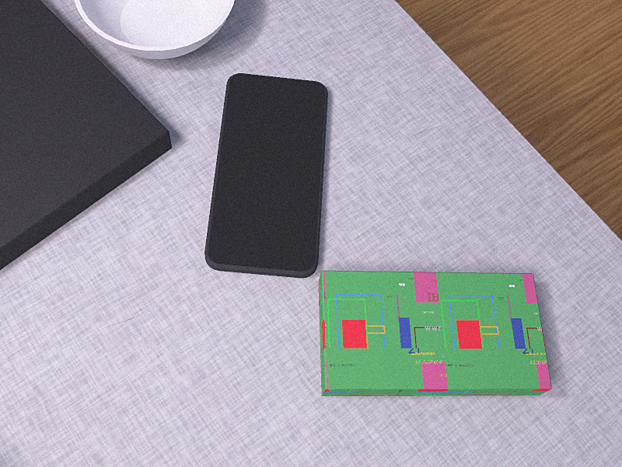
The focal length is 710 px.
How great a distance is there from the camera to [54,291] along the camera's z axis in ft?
1.363

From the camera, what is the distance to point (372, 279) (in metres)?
0.416

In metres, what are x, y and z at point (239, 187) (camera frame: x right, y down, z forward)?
(-0.045, -0.029, 0.446)

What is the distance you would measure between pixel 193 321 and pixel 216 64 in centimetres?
18.7

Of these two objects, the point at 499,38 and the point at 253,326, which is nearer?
the point at 253,326

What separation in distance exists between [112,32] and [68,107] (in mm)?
73

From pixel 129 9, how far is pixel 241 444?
31.0 centimetres

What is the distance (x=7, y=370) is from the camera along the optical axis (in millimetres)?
394

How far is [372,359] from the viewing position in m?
0.396

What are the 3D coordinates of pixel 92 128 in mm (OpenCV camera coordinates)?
(-135, -65, 438)

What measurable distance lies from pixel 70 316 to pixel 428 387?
21.0cm

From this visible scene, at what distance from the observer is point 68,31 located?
1.531 ft

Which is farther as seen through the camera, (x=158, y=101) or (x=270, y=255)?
(x=158, y=101)

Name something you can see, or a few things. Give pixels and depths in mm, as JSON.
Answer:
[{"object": "phone", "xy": [268, 177], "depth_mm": 451}, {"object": "box", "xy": [431, 334], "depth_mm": 406}]

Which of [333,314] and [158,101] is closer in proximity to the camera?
[333,314]

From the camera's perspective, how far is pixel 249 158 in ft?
1.495

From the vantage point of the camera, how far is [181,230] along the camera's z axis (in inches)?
17.29

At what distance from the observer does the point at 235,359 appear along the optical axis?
40.9 cm
